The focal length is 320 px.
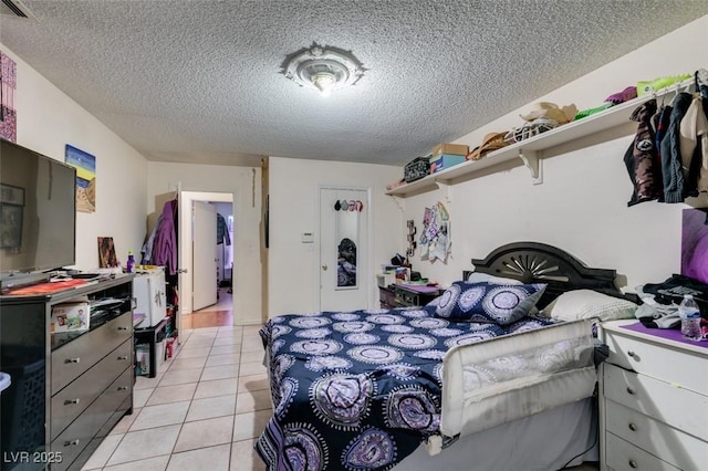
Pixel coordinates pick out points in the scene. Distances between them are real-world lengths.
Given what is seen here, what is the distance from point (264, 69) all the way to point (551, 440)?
2.72 meters

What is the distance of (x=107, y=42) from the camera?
176 cm

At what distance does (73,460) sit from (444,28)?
299 centimetres

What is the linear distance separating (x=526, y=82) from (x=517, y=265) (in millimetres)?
1405

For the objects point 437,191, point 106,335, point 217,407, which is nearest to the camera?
point 106,335

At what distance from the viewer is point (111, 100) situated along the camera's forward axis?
249 centimetres

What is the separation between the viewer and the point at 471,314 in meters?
2.27

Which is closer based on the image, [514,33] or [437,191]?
[514,33]

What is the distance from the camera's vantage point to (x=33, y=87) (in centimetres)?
204

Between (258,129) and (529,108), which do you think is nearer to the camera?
(529,108)

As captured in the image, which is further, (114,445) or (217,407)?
(217,407)

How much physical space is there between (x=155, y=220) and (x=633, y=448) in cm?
530

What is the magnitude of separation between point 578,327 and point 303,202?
340 cm

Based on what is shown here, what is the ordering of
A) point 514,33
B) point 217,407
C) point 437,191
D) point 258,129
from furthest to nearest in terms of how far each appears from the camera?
point 437,191, point 258,129, point 217,407, point 514,33

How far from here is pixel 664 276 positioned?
173 cm

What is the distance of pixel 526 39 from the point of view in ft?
5.70

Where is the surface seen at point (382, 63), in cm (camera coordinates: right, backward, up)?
(18, -199, 108)

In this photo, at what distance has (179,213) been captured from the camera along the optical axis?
144 inches

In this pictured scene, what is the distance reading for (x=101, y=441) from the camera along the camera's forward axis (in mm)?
1979

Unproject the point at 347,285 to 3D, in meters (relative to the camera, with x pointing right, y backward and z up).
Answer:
(-0.09, -4.54, -0.73)

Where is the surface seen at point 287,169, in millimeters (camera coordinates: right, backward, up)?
(-905, -4262, 890)

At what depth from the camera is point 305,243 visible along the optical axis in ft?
14.2

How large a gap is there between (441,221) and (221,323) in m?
3.67
